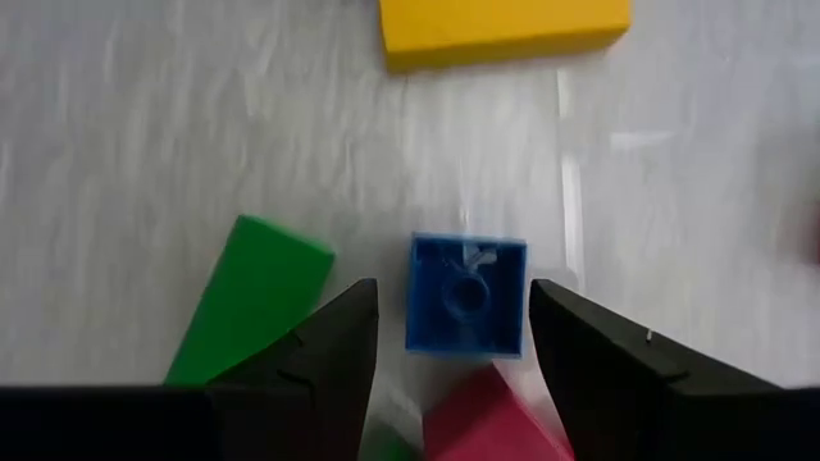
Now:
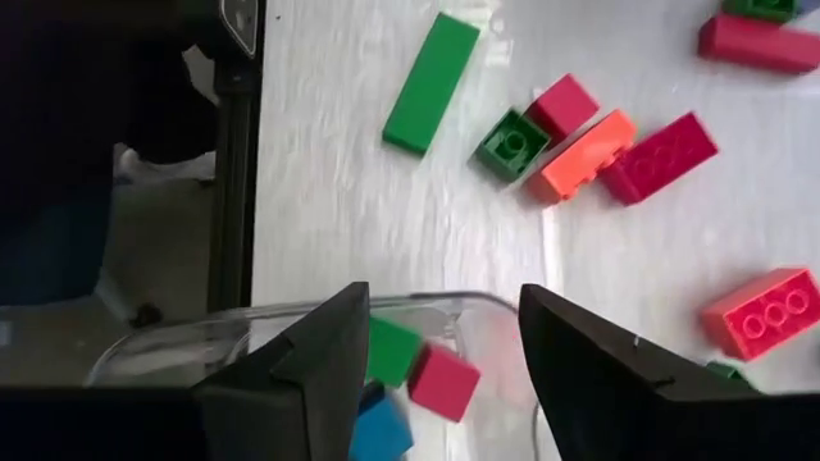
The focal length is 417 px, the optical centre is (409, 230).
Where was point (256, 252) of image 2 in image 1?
out of view
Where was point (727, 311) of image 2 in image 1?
out of view
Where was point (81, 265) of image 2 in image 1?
out of view
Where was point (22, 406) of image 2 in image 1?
on the gripper
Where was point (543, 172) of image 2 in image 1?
out of view
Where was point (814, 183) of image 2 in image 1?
out of view
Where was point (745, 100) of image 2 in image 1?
out of view
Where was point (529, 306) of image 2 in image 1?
on the gripper
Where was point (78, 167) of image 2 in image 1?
out of view
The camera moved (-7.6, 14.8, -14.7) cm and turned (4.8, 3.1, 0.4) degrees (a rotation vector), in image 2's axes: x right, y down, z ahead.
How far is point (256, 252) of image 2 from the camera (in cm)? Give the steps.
Match in image 1: out of view, so can't triangulate
Estimated depth ≈ 25.5 cm
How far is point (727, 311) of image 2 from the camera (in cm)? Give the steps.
Match in image 1: out of view, so can't triangulate
Estimated depth ≈ 24.8 cm
